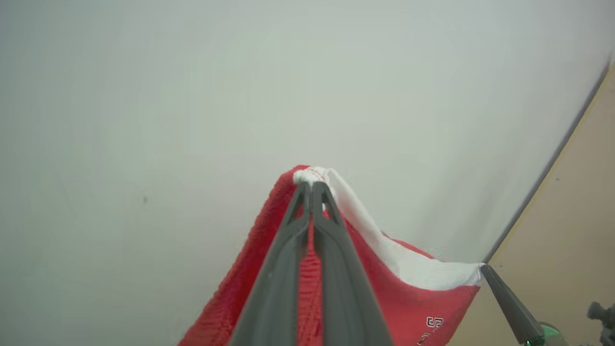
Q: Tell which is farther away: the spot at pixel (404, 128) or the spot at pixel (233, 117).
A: The spot at pixel (404, 128).
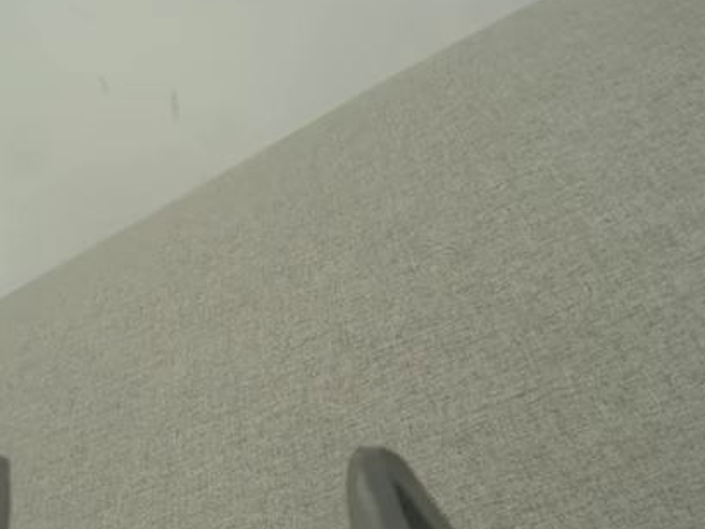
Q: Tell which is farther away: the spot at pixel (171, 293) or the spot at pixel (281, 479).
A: The spot at pixel (171, 293).
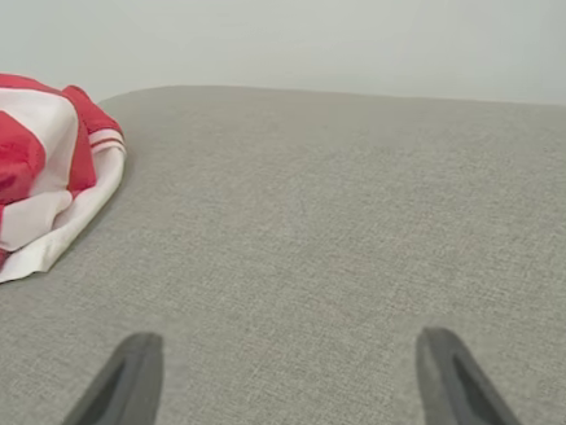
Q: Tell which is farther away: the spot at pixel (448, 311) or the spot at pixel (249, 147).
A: The spot at pixel (249, 147).
